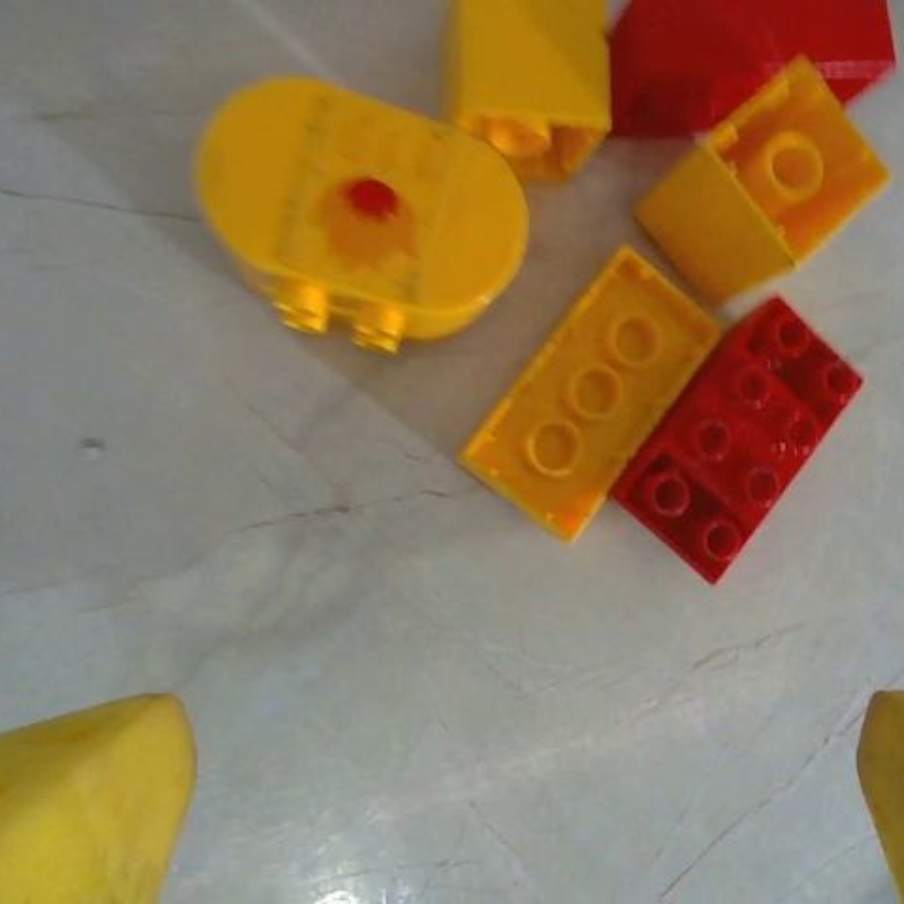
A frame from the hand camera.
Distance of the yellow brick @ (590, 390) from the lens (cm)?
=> 17.1 cm from the camera.
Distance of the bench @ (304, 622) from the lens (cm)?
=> 16.5 cm from the camera.
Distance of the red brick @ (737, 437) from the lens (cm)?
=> 17.0 cm from the camera.
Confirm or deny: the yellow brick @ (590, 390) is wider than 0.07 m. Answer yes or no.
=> no
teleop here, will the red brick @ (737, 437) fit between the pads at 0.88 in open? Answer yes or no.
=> no
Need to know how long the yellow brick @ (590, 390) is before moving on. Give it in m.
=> I'd say 0.064 m.
